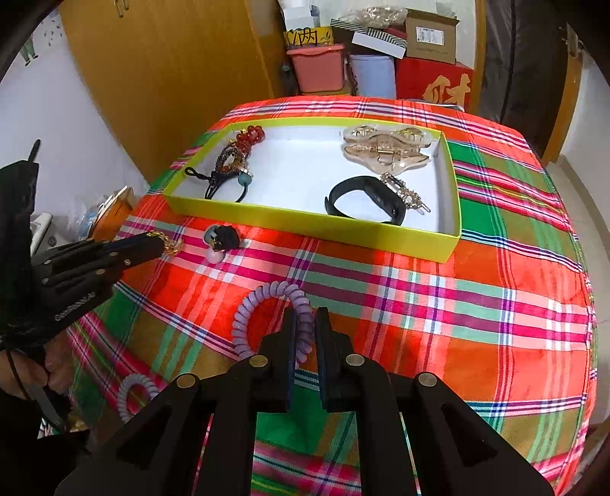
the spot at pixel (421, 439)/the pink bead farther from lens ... the pink bead
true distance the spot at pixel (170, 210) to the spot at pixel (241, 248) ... 12.8 cm
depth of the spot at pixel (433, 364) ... 11.9 cm
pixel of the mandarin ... not visible
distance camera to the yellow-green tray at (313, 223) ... 16.8 cm
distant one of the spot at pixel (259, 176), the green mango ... no green mango in this image
